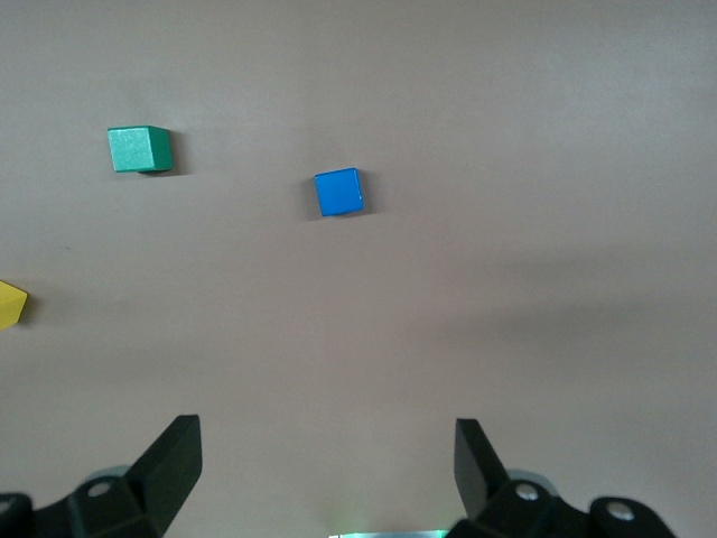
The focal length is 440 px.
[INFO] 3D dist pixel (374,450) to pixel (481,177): 413 millimetres
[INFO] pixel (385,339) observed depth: 597 millimetres
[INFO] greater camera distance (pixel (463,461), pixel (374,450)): pixel (374,450)
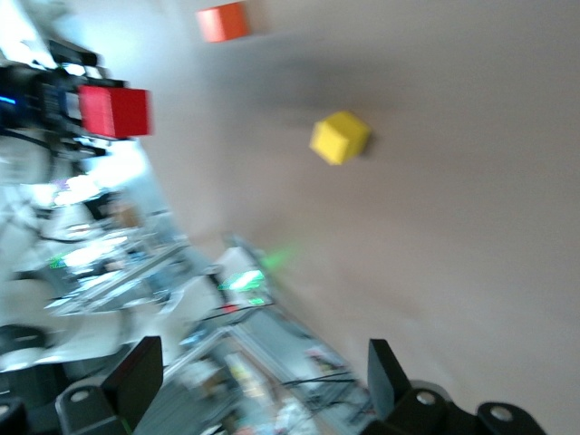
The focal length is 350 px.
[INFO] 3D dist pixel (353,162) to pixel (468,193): 179 millimetres
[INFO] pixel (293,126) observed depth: 614 millimetres
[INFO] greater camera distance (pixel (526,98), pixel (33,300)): pixel (33,300)
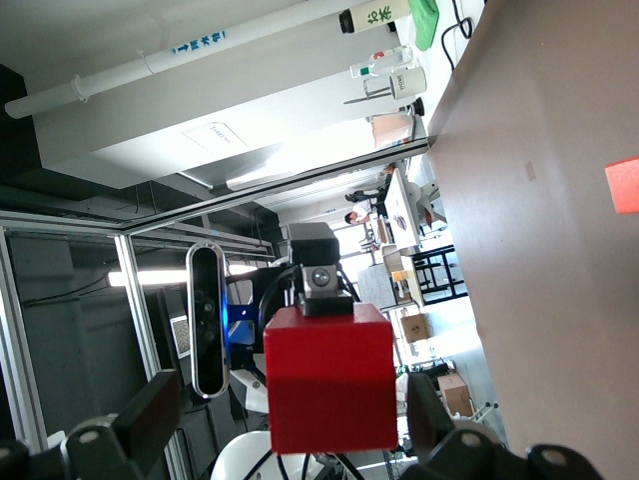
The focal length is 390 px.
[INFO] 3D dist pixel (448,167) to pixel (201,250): 1001 millimetres
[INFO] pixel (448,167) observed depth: 1139 millimetres
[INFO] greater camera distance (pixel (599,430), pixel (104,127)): pixel (104,127)
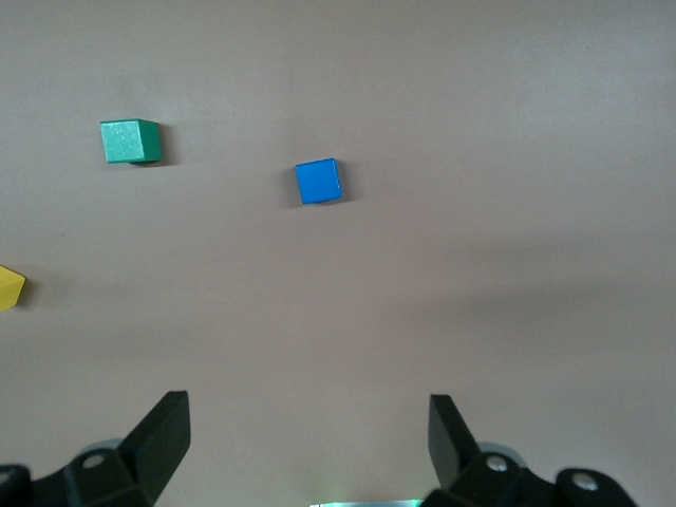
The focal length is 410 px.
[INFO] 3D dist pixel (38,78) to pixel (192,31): 212 millimetres
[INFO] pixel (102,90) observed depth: 529 millimetres
